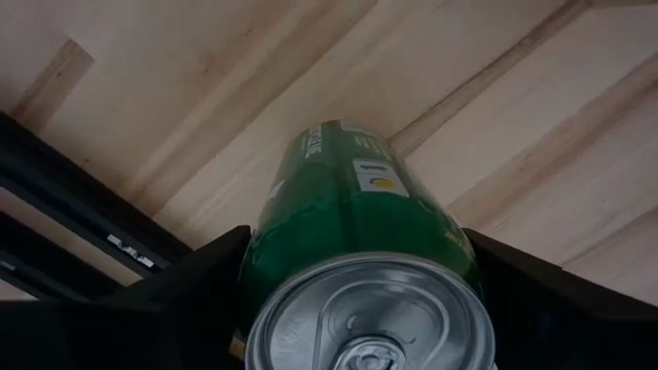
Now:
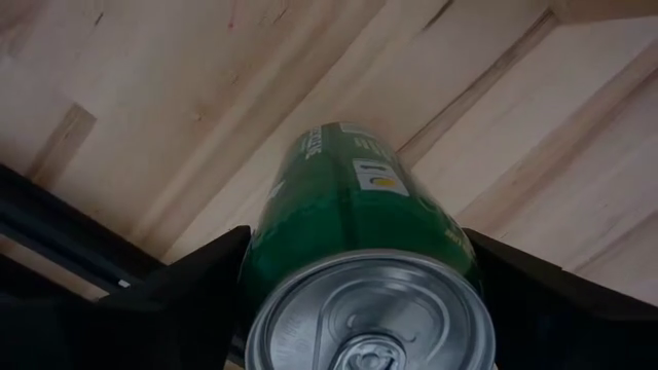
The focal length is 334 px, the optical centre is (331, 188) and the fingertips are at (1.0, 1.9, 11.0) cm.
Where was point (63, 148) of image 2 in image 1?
[54, 88]
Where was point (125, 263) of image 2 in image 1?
[119, 221]
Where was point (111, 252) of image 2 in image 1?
[105, 209]
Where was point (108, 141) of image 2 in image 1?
[104, 85]
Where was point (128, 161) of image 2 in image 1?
[124, 110]
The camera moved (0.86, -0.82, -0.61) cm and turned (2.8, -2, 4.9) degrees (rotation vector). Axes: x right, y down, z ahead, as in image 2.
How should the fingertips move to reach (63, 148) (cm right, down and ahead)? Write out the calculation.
Same point in image 1: (54, 88)
Lens distortion: small
Without the rotation = (54, 88) rotated by (-2.8, 2, -4.9) degrees = (70, 130)
Shift in y = 130 − 148 = -18 px
Pixels from centre = 130 − 188 = -58 px
Depth = (focal length × move down − pixels from centre × move ahead) ÷ shift = (334 × (-0.82) − (-58) × (-0.61)) ÷ (-18) = (-273.88 − 35.38) ÷ (-18) = -309.26 ÷ (-18) = 17.2 cm
Right of the camera ≈ -14.0 cm
Down from the camera ≈ -2.1 cm
From the fingertips = (right, down, depth) − fingertips = (-14.0, -2.1, 17.2) − (1.0, 1.9, 11.0) = (-15.0, -4.0, 6.2) cm
Between the fingers? no
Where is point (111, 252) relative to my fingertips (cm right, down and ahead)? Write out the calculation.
Same point in image 1: (105, 209)
Lens distortion: small, but the parallax is too slight for a reliable depth
Depth by eye ≈ 18.6 cm
Right of the camera ≈ -12.4 cm
Down from the camera ≈ 3.6 cm
From the fingertips = (right, down, depth) − fingertips = (-12.4, 3.6, 18.6) − (1.0, 1.9, 11.0) = (-13.4, 1.7, 7.6) cm
Between the fingers? no
